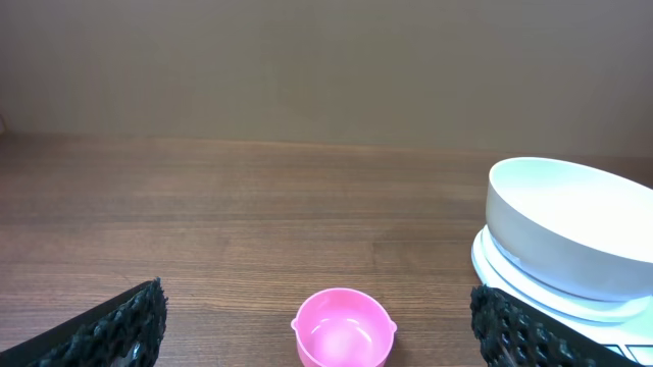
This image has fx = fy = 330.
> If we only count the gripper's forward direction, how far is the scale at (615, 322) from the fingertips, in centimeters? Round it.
12 cm
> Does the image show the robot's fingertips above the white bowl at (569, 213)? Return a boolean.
false
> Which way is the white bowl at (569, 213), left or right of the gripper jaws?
right
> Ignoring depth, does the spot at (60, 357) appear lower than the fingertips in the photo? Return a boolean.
true
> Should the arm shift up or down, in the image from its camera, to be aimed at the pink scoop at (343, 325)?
down
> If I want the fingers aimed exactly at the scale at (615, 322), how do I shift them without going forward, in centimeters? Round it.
24 cm to the right and 15 cm down
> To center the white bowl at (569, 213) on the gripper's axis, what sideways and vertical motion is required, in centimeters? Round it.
27 cm to the right and 12 cm down
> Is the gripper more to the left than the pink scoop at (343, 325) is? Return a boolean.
true
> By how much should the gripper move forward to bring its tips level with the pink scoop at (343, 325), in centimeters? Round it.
13 cm
